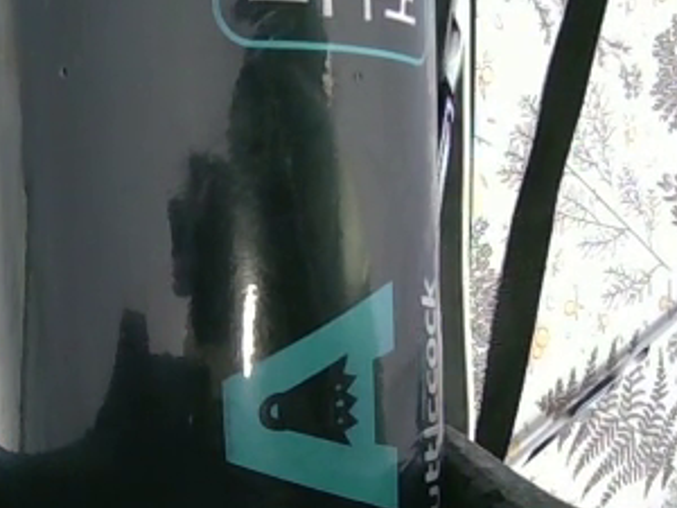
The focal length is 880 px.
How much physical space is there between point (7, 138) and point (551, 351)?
0.40 m

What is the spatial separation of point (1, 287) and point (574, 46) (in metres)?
0.38

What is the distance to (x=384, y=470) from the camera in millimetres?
106

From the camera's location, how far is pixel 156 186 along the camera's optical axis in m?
0.10

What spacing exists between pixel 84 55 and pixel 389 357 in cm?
5.0

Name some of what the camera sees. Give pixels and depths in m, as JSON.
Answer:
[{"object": "black tube", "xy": [186, 118], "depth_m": 0.096}]

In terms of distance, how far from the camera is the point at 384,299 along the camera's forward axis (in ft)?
0.35

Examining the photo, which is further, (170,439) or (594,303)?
(594,303)

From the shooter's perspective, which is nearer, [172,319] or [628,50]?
[172,319]

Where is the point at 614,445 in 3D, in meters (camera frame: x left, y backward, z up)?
(-0.159, -0.523, -0.112)

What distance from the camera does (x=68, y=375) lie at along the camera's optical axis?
0.10 metres

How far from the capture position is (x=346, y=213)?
0.338 ft

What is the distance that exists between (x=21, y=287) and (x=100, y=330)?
0.01 metres

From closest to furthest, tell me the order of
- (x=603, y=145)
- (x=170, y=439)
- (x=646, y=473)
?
(x=170, y=439) < (x=603, y=145) < (x=646, y=473)

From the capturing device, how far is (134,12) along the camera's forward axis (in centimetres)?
9.5

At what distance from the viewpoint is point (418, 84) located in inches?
4.47

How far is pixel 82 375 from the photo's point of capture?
97mm

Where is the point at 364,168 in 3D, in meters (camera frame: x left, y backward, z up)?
(-0.003, -0.105, 0.010)
